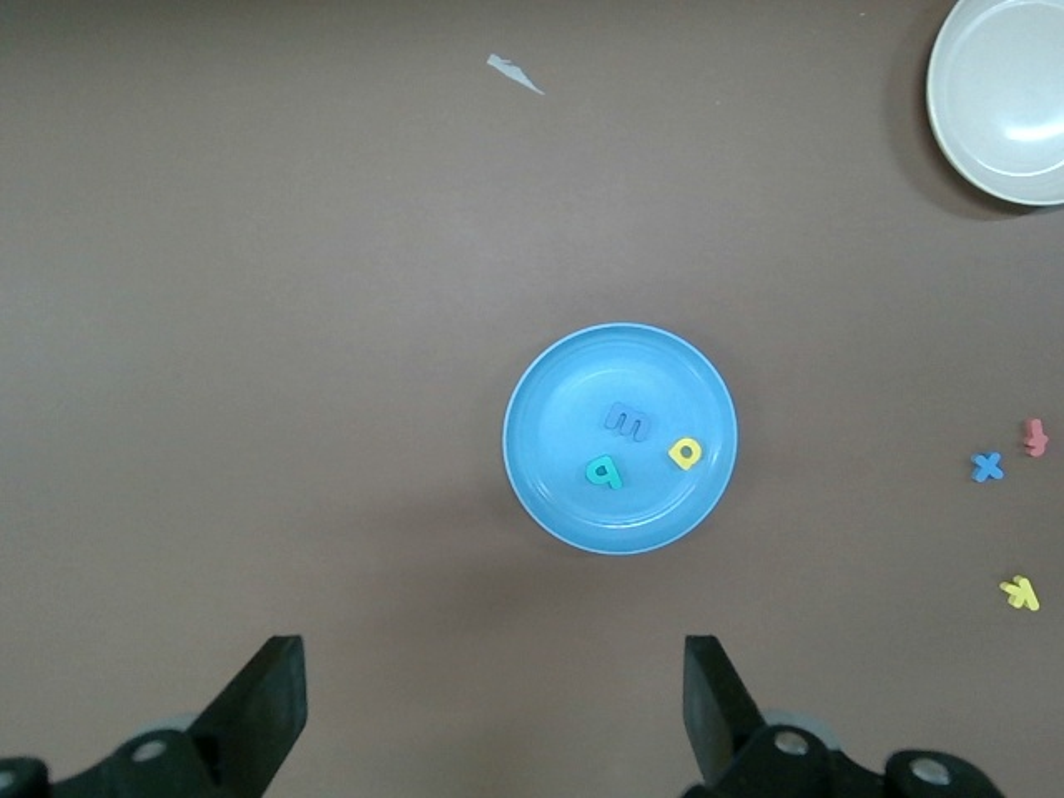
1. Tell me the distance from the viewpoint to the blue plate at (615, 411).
56 cm.
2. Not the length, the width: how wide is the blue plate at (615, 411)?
20 cm.
